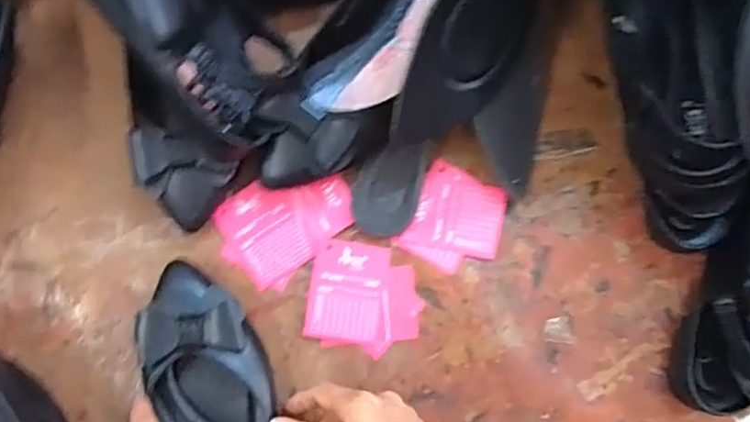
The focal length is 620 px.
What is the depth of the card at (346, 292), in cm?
46.6
